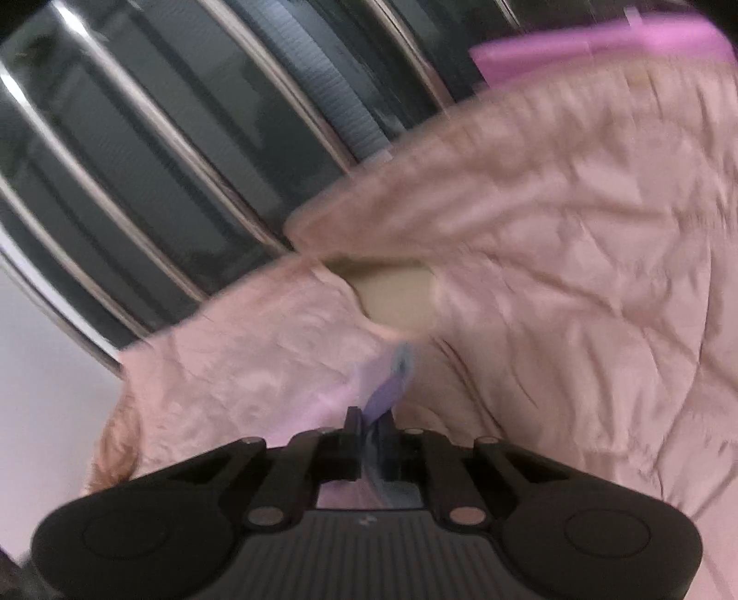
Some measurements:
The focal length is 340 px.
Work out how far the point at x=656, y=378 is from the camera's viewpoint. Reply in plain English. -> It's roughly 4.5 in from the lens.
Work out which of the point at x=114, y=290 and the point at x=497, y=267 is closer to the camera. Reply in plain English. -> The point at x=497, y=267 sits closer.
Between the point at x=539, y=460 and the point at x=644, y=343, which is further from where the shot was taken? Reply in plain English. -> That would be the point at x=644, y=343.
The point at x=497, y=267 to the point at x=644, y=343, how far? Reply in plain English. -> About 4.4 in, straight-line.
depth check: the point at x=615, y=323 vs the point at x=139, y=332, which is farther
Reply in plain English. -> The point at x=139, y=332 lies farther out.
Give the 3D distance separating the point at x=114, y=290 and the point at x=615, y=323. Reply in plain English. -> It's about 23.3 in.
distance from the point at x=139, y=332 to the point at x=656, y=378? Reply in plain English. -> Just about 23.6 in.
